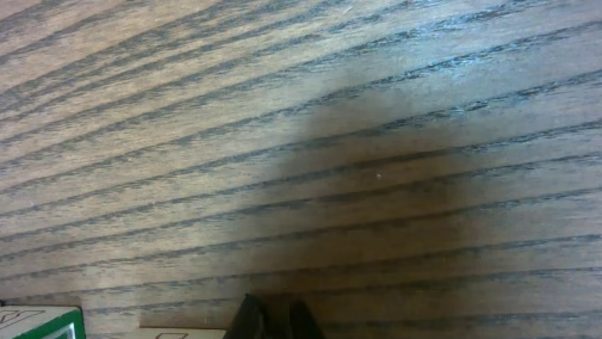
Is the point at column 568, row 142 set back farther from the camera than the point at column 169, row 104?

No

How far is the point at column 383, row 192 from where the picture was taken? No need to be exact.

About 9 centimeters

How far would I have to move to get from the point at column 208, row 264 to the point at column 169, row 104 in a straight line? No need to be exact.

About 4 centimeters

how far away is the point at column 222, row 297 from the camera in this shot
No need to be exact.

About 10 centimeters

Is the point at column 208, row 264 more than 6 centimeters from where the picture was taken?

Yes

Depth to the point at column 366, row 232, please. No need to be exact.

About 9 centimeters

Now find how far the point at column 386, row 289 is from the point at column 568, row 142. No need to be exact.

About 5 centimeters

